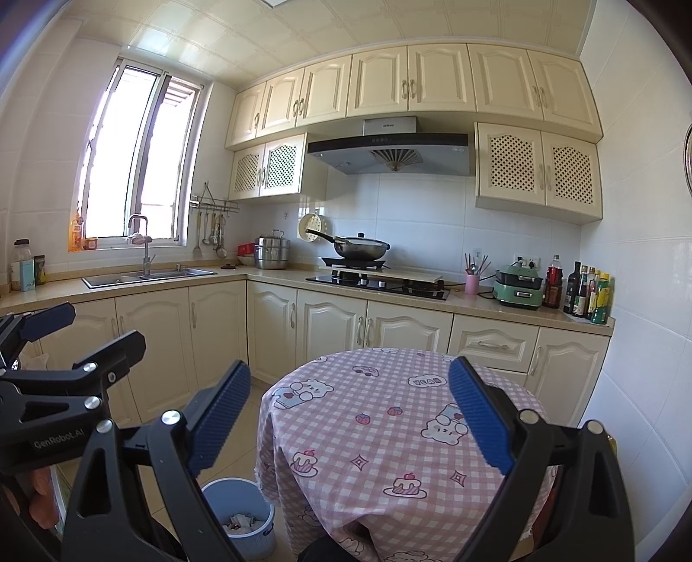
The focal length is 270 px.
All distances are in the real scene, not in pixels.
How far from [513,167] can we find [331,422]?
1.402 m

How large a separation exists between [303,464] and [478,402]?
0.316m

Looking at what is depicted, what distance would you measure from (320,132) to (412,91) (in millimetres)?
688

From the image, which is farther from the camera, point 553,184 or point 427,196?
point 427,196

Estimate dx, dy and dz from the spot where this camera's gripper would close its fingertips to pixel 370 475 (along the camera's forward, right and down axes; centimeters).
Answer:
(16.7, 2.6, 21.5)

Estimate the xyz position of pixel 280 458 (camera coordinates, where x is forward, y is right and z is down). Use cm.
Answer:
(36.2, -11.3, 27.7)

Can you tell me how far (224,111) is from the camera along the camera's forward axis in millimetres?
1691

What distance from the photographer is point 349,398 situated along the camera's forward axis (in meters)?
0.497

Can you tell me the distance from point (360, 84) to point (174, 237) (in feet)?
5.567

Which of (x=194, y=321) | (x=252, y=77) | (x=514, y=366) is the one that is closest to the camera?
(x=514, y=366)

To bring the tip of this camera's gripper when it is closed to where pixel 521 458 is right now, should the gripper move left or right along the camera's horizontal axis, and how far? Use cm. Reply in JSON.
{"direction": "right", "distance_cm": 4.8}

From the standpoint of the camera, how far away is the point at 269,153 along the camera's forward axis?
1757 mm

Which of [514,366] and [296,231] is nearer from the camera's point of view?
[514,366]

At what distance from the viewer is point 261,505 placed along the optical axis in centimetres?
64.3

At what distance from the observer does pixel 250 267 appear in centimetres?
192.3

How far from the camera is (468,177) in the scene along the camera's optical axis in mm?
1480

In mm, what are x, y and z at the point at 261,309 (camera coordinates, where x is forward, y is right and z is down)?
(1582, -539, 125)

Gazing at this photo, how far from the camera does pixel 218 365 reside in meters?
1.452

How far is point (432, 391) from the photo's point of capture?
530 mm

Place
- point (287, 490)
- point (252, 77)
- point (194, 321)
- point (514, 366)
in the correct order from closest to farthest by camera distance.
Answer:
point (287, 490) < point (514, 366) < point (194, 321) < point (252, 77)

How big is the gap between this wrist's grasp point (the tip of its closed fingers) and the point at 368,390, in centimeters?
44.7

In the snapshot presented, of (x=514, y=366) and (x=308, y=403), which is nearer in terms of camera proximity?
(x=308, y=403)

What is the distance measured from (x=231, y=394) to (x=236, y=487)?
2.927 feet

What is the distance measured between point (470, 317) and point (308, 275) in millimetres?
1052

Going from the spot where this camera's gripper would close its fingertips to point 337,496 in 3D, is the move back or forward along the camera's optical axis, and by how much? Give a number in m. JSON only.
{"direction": "forward", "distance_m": 0.129}

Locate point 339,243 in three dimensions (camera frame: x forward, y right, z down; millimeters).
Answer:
(1496, -58, -258)

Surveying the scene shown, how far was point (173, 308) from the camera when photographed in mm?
1133
